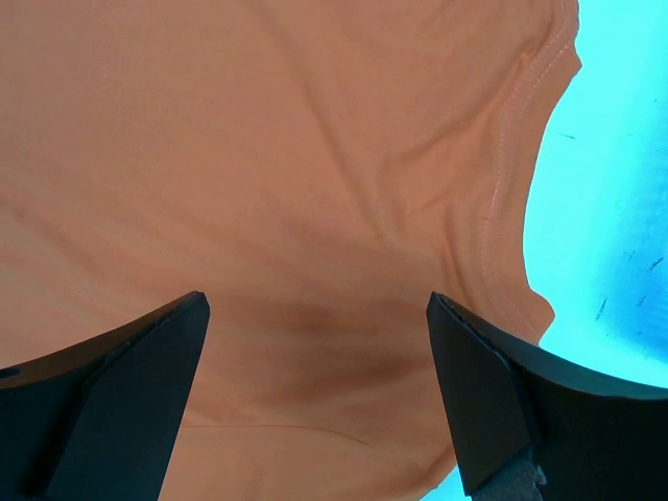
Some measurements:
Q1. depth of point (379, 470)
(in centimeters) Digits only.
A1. 27.6

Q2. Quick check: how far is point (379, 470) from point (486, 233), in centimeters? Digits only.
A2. 17.3

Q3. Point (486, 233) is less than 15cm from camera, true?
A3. No

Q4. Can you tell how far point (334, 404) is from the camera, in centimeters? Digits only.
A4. 27.2

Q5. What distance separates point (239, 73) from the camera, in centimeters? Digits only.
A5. 24.8

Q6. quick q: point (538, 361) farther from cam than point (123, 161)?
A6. No

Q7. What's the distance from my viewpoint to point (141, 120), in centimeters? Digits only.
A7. 25.4

